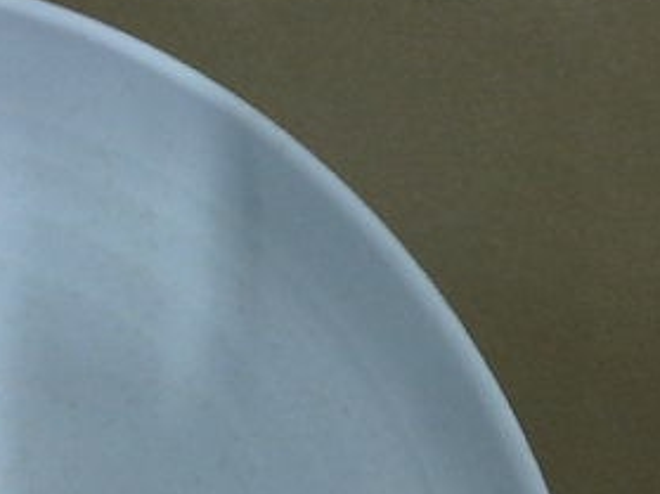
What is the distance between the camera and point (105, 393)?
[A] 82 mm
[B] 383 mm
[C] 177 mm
[C] 177 mm
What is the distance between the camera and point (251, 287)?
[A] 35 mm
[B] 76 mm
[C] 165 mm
[C] 165 mm
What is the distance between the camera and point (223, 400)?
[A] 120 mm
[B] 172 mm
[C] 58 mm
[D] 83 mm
[B] 172 mm
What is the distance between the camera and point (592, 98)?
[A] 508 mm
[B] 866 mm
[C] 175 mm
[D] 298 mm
[C] 175 mm
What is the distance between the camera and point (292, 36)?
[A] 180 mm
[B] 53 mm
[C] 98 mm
[A] 180 mm
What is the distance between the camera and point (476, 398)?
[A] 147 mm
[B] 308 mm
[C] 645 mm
[A] 147 mm
